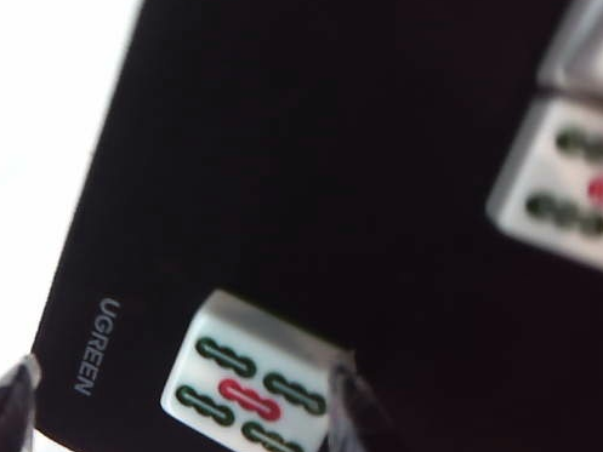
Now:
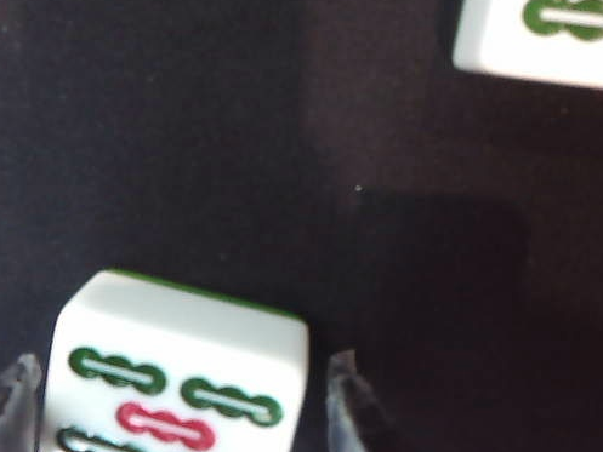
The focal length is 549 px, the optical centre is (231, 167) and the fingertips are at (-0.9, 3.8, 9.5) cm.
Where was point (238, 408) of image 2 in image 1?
[299, 399]
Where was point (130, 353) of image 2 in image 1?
[236, 348]
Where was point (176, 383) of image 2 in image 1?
[262, 374]
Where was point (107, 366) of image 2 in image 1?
[220, 353]
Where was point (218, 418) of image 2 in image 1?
[284, 402]
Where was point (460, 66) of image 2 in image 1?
[486, 214]
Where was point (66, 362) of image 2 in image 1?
[193, 344]
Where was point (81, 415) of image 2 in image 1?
[197, 380]
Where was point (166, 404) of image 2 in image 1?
[253, 385]
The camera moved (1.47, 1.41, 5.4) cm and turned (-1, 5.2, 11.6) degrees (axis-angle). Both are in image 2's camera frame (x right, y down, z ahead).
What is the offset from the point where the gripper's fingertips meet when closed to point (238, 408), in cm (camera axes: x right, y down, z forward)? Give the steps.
In image 1: (299, 399)
Lens distortion: small
With the camera's turn undone = (299, 399) rotated by (1, -5.2, -11.6) degrees = (292, 372)
Parallax in x = 292 − 238 = 54 px
Pixels from centre = 292 − 231 = 61 px
Depth = (focal length × move right − pixels from centre × move ahead) / parallax = (549 × 1.47 − 61 × 5.4) / 54 = (807.03 − 329.4) / 54 = 477.63 / 54 = 8.8 cm
Right of the camera = (x − centre x) × depth / focal length = (238 − 231) × 8.8 / 549 = 0.1 cm
Down from the camera = (y − centre y) × depth / focal length = (408 − 167) × 8.8 / 549 = 3.9 cm
Offset = (right, down, depth) − fingertips = (0.1, 3.9, 8.8) − (-0.9, 3.8, 9.5) = (1.0, 0.1, -0.7) cm
Between the fingers? yes
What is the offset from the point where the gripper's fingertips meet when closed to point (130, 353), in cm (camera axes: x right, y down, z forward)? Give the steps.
In image 1: (236, 348)
Lens distortion: small
With the camera's turn undone = (236, 348) rotated by (1, -5.2, -11.6) degrees = (222, 338)
Parallax in x = 222 − 130 = 92 px
Pixels from centre = 222 − 231 = -9 px
Depth = (focal length × move right − pixels from centre × move ahead) / parallax = (549 × 1.47 − (-9) × 5.4) / 92 = (807.03 − (-48.6)) / 92 = 855.63 / 92 = 9.3 cm
Right of the camera = (x − centre x) × depth / focal length = (130 − 231) × 9.3 / 549 = -1.7 cm
Down from the camera = (y − centre y) × depth / focal length = (353 − 167) × 9.3 / 549 = 3.2 cm
Offset = (right, down, depth) − fingertips = (-1.7, 3.2, 9.3) − (-0.9, 3.8, 9.5) = (-0.8, -0.6, -0.2) cm
Between the fingers? yes
